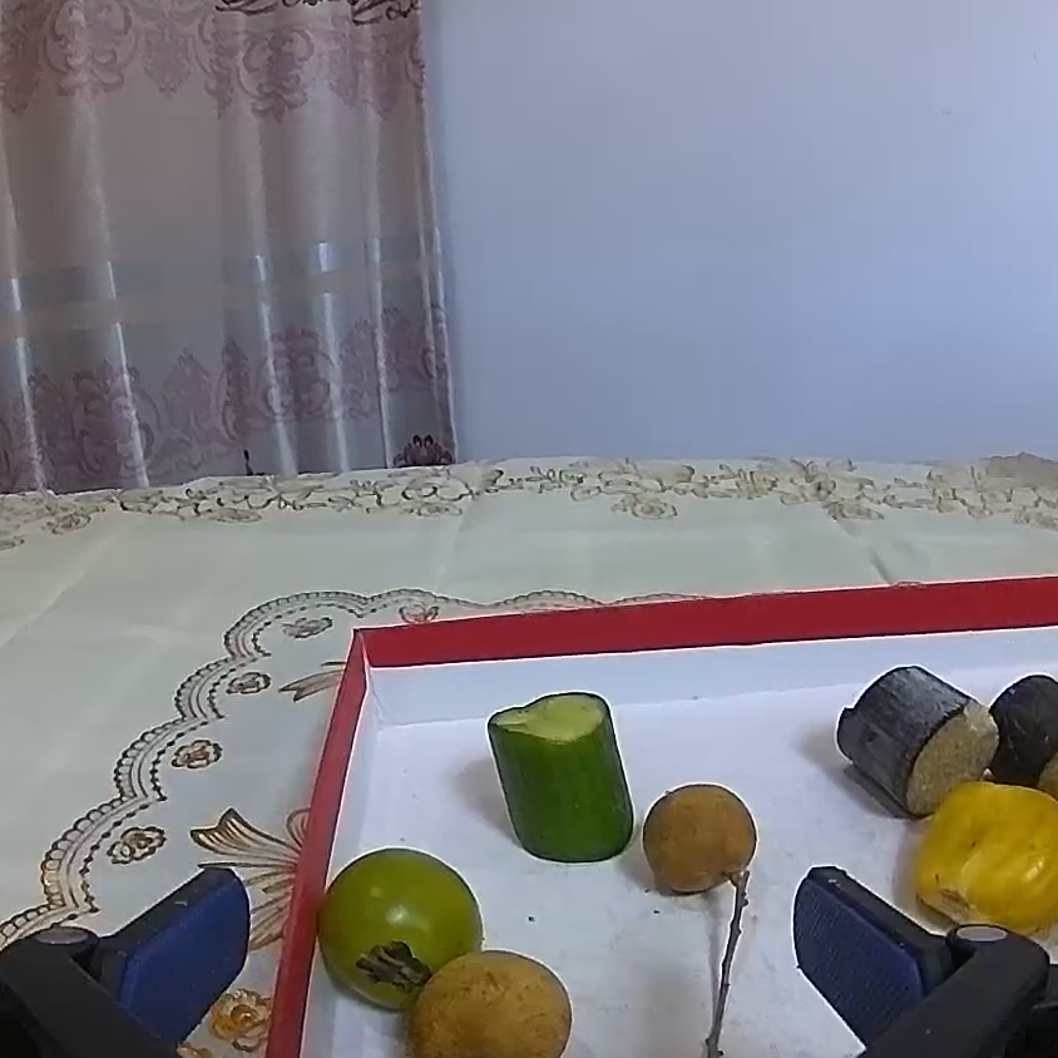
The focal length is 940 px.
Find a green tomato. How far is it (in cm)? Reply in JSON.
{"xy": [401, 925], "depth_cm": 18.1}
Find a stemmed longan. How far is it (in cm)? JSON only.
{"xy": [698, 840], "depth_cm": 21.4}
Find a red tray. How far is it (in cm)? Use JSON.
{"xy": [733, 614], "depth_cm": 30.9}
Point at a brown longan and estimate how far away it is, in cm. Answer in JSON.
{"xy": [489, 1026], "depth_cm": 16.2}
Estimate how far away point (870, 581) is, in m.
0.41
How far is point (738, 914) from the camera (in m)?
0.21
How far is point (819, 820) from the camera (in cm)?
25.0
